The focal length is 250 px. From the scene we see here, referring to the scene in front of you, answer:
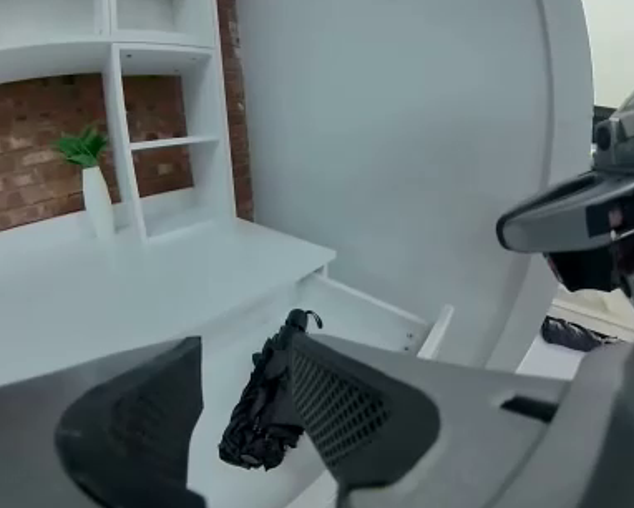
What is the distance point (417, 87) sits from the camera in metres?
0.596

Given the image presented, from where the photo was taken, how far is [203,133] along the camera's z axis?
66.6 centimetres

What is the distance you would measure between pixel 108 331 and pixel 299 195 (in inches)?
32.45

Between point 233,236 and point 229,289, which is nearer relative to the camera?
point 229,289

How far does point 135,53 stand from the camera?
0.377 metres

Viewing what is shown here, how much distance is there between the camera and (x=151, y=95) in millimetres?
638

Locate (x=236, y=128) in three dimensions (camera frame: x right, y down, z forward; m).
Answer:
(-0.335, -0.555, 0.977)

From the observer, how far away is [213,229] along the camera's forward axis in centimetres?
64.8

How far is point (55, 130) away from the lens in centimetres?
42.9

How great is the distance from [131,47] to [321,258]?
0.657 metres

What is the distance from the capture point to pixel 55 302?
0.302 metres

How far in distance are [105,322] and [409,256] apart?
802 millimetres

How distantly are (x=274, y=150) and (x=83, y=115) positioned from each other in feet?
2.424

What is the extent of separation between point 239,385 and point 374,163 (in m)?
0.692

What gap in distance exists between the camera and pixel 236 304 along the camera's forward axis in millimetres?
390

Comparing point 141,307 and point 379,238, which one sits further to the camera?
point 379,238

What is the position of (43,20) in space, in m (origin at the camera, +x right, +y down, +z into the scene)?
(-0.704, -0.641, 0.230)

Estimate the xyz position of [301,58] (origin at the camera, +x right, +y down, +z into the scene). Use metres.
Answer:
(-0.017, -0.684, 0.740)

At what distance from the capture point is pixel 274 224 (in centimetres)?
114.4

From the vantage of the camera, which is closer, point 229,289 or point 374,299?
point 229,289

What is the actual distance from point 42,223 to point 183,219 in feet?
1.499
